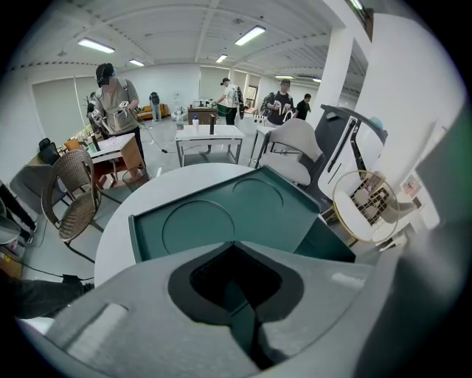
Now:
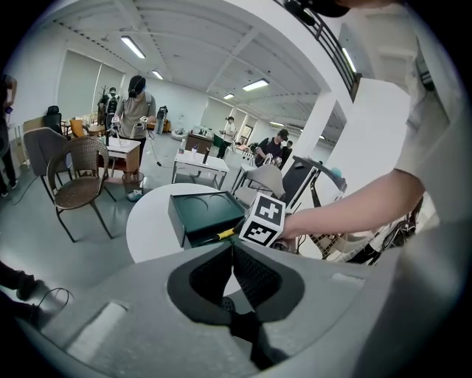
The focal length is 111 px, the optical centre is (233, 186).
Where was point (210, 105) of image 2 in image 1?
[204, 74]
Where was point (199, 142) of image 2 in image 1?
[200, 113]
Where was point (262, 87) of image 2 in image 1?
[258, 36]
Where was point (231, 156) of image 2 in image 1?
[241, 123]
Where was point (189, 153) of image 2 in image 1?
[190, 127]
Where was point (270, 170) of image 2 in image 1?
[297, 127]
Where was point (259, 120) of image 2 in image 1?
[263, 77]
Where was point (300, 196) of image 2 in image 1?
[339, 156]
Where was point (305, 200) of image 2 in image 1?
[346, 160]
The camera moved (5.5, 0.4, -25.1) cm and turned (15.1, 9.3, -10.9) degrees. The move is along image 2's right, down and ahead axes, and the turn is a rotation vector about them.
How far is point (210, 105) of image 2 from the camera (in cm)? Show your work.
Match in image 1: (204, 74)
Lens distortion: too large to triangulate
Estimated depth: about 458.1 cm
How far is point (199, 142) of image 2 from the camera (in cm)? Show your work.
Match in image 1: (200, 113)
Lens distortion: too large to triangulate
Estimated depth: about 323.9 cm
